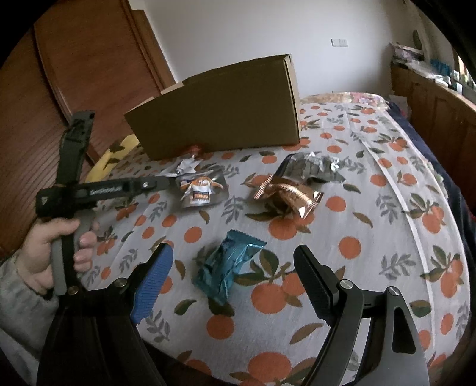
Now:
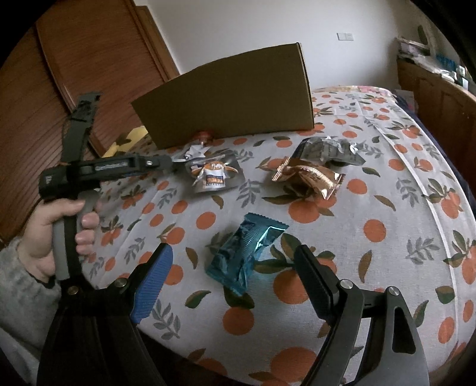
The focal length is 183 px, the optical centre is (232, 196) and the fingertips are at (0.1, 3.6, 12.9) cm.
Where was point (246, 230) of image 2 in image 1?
[227, 247]
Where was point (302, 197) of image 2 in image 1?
[282, 214]
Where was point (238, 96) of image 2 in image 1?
[227, 112]
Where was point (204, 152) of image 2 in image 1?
[194, 166]
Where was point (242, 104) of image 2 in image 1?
[230, 120]
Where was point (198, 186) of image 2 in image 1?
[186, 202]
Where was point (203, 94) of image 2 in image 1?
[193, 108]
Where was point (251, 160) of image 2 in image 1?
[236, 176]
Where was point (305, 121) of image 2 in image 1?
[291, 136]
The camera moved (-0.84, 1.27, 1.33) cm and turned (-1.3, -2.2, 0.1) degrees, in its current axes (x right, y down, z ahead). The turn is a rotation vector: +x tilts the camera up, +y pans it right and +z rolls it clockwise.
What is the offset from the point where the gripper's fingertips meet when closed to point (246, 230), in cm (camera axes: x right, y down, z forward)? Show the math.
Match in image 1: (227, 247)
Lens distortion: small
With the camera's turn undone = (227, 247) rotated by (1.3, 2.2, -0.1) degrees = (234, 243)
Parallax in y = 243 - 230 = 13 px
Pixels from centre = 243 - 196 = 47 px
Depth = (focal length * move down - pixels from centre * move ahead) / parallax = (183 * 1.27 - 47 * 1.33) / 13 = (232.41 - 62.51) / 13 = 169.9 / 13 = 13.1 cm
Right of the camera = (x - centre x) * depth / focal length = (246 - 232) * 13.1 / 183 = 1.0 cm
Down from the camera = (y - centre y) * depth / focal length = (230 - 196) * 13.1 / 183 = 2.4 cm
From the fingertips = (right, down, depth) - fingertips = (1.0, 2.4, 13.1) - (0.1, 3.6, 12.9) = (0.9, -1.2, 0.2) cm
If I closed now, would that point be between the fingertips? maybe
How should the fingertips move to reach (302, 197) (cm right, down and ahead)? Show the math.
Match in image 1: (282, 214)
Lens distortion: small
With the camera's turn undone = (282, 214) rotated by (1.3, 2.2, -0.1) degrees = (290, 210)
Parallax in y = 210 - 197 = 13 px
Pixels from centre = 210 - 196 = 14 px
Depth = (focal length * move down - pixels from centre * move ahead) / parallax = (183 * 1.27 - 14 * 1.33) / 13 = (232.41 - 18.62) / 13 = 213.79 / 13 = 16.4 cm
Right of the camera ~ 6.6 cm
Down from the camera ~ 0.1 cm
From the fingertips = (right, down, depth) - fingertips = (6.6, 0.1, 16.4) - (0.1, 3.6, 12.9) = (6.5, -3.5, 3.5) cm
If I closed now, would that point be between the fingertips? no
